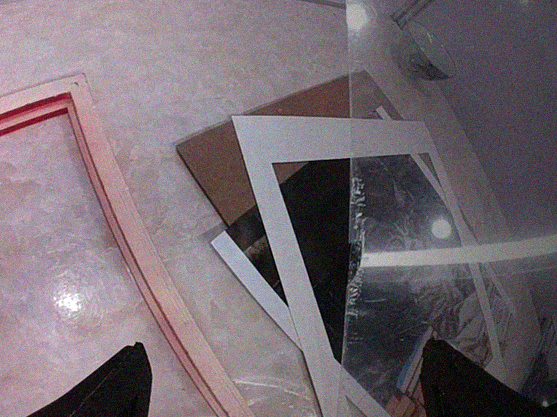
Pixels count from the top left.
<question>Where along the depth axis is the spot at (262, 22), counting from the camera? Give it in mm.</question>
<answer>366mm</answer>
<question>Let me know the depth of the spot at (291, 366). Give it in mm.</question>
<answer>238mm</answer>
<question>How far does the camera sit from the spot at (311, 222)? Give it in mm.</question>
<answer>289mm</answer>
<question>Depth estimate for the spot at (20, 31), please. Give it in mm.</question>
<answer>213mm</answer>
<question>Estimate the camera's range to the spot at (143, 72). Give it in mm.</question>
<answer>264mm</answer>
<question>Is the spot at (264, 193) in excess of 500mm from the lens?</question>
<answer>no</answer>
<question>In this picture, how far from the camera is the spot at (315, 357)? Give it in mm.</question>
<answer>246mm</answer>
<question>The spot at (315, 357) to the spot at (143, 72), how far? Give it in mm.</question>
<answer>286mm</answer>
